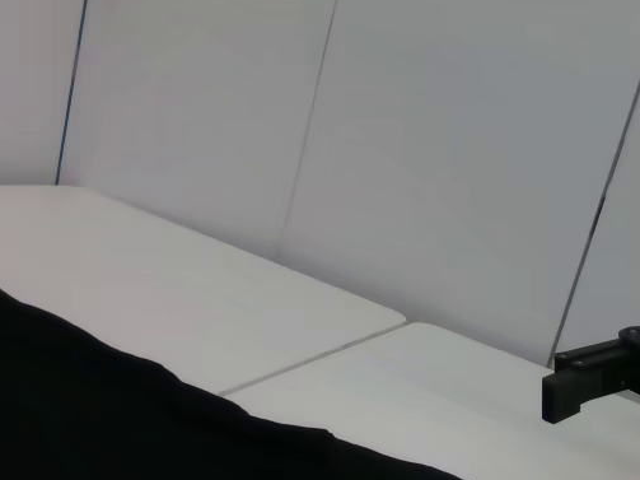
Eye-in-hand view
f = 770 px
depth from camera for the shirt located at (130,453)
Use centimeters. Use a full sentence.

From the viewpoint of this photo, the shirt located at (130,453) is 49.1 cm away.

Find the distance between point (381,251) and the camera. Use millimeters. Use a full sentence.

From the viewpoint of this photo, point (381,251) is 988 mm away.

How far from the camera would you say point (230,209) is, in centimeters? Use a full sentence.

Point (230,209) lies at roughly 108.2 cm from the camera.

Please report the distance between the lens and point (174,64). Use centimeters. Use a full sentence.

Along the camera's viewing axis, point (174,64) is 109.3 cm out.

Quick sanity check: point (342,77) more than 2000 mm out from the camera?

No.

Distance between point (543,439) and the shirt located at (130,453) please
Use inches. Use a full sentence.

A straight line from point (543,439) to the shirt located at (130,453) would be 14.5 in long.

